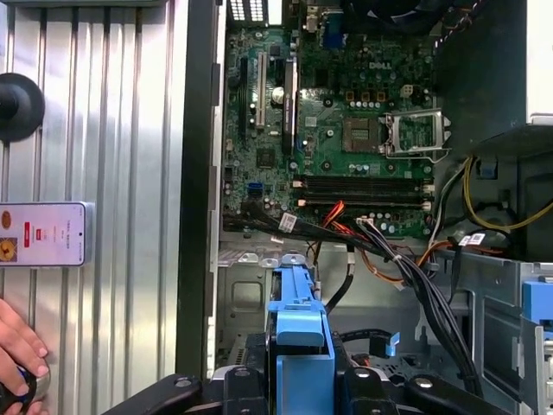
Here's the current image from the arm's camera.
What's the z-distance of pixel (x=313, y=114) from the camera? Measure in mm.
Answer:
401
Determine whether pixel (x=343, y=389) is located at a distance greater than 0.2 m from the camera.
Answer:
no
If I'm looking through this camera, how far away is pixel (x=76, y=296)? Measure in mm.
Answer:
413
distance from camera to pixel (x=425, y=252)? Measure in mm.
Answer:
376
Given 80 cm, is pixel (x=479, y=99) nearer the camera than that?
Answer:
yes
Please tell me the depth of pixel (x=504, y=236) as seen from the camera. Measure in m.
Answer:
0.369
